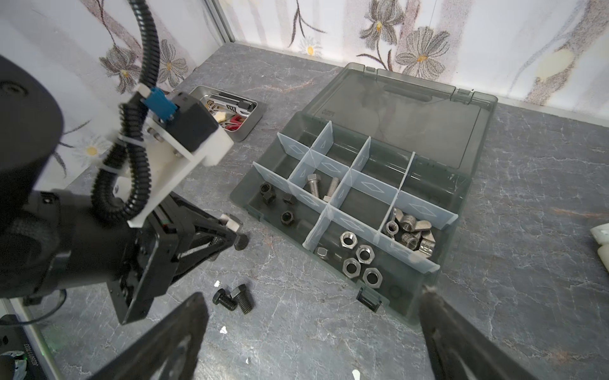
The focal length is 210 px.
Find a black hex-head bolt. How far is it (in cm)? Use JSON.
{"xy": [239, 292], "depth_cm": 29.6}
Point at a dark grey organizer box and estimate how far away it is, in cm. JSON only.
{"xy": [366, 195], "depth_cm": 34.9}
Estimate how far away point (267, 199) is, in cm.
35.7
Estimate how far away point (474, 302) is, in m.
0.262
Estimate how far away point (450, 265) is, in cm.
28.6
